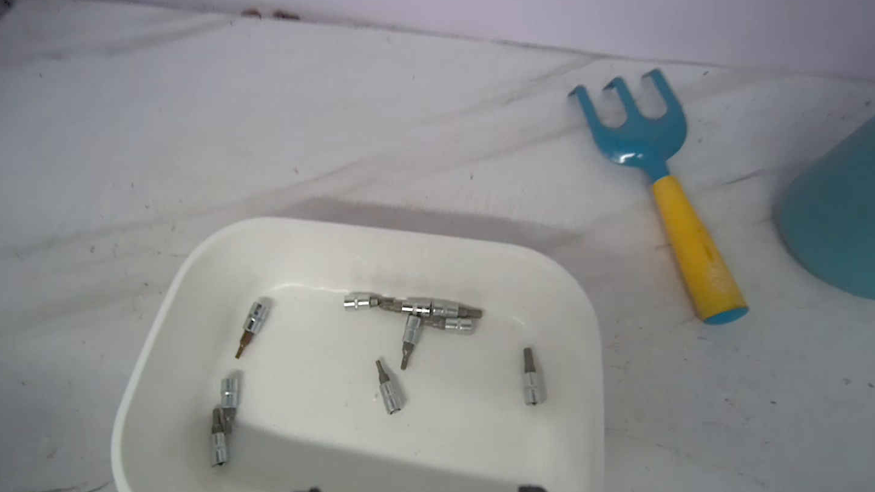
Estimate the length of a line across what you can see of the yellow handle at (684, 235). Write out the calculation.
Physical size ≈ 10.2 cm
Edge pixels: (657, 180), (728, 322)
Size in the image = √((728 − 657)² + (322 − 180)²) = 159 px
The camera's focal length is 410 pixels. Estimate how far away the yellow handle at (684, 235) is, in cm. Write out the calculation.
Depth = focal length × physical size ÷ size in the image = 410 × 10.2 ÷ 159 = 26.3 cm
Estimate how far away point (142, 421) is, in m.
0.224
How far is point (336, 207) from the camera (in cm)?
33.8
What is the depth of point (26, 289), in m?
0.332
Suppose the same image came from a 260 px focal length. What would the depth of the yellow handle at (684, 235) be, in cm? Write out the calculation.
Depth = focal length × physical size ÷ size in the image = 260 × 10.2 ÷ 159 = 16.7 cm
